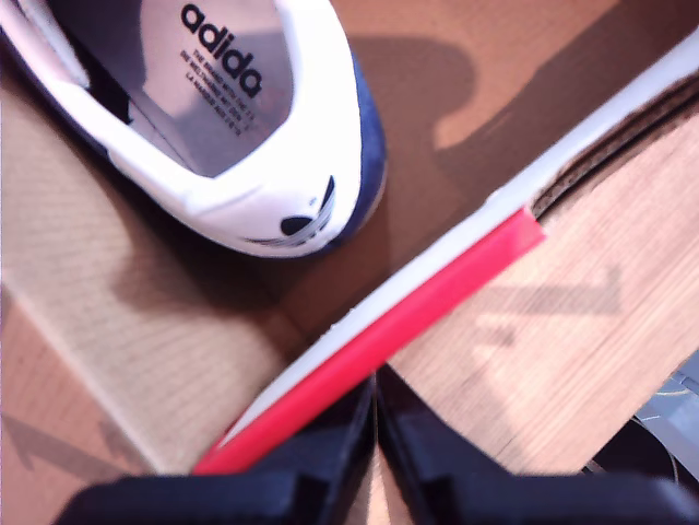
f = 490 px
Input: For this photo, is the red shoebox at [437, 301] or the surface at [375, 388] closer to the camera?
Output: the red shoebox at [437, 301]
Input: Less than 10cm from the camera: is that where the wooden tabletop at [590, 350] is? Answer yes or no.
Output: no
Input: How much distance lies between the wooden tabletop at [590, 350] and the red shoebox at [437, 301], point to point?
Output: around 14.5cm
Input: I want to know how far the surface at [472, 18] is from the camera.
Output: around 18.7cm
